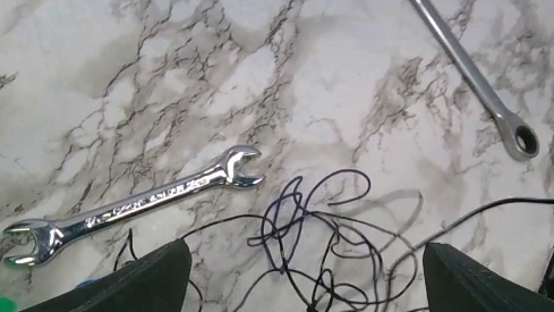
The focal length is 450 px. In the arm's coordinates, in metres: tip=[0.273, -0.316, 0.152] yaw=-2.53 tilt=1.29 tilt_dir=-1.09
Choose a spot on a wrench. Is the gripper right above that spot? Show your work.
Wrench: pixel (520, 140)
Going straight down, the gripper lands at: (222, 308)
Gap right in the picture: about 0.268 m
Gap up in the picture: about 0.175 m
Picture right, in the arm's axes = (cos(yaw), sin(yaw)) = (cos(-2.53), sin(-2.53)) = (-0.819, -0.574)
Picture up, in the arm's axes = (-sin(yaw), cos(yaw)) = (0.574, -0.819)
Move = gap right * picture right + gap up * picture up = 0.268 * (-0.819, -0.574) + 0.175 * (0.574, -0.819) = (-0.119, -0.297) m
New position = tip + move = (0.273, -0.316) + (-0.119, -0.297) = (0.154, -0.613) m
Length of the move = sqrt((-0.119)^2 + (-0.297)^2) = 0.320 m
Lined up (within 0.02 m)? 0.320 >= 0.02, so no
